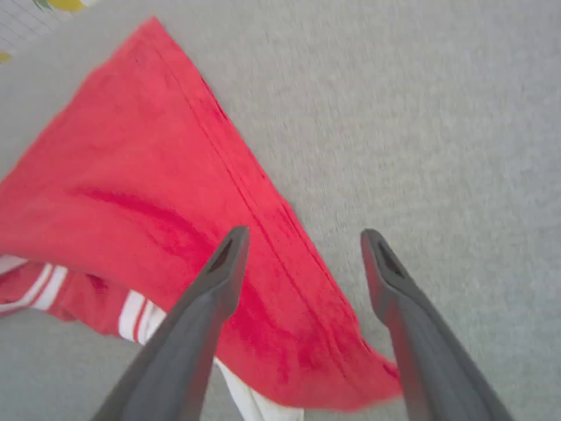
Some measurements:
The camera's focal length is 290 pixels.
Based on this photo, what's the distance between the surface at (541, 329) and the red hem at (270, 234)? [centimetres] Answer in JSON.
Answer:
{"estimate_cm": 13.3}
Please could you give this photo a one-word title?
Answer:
Fabric
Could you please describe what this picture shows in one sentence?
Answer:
A piece of red fabric with some red and white stripes lies partly folded on a grey cloth surface, with two dark gripper fingers in front of it and a white, yellow-patterned area at the top left corner.
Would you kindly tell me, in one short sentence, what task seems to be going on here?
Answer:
A gripper seems to be handling or folding a red cloth.
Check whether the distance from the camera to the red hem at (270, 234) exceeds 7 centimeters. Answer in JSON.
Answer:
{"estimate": true}
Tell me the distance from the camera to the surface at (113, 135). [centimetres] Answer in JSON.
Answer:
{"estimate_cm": 22.6}
